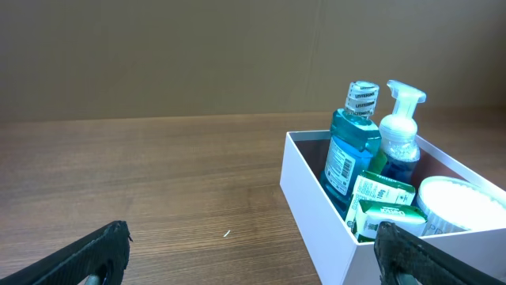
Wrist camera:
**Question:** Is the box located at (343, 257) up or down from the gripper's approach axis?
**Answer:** down

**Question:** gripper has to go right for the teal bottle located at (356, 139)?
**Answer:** yes

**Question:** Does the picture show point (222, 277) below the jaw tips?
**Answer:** yes

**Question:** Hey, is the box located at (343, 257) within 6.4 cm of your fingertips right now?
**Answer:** no

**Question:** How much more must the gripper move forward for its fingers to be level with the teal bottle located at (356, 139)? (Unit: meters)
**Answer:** around 0.188 m

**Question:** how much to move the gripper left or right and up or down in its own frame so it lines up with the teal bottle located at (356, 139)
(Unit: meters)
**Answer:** 0.116 m to the right, then 0.050 m down

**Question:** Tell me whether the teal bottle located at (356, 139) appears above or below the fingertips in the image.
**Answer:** above

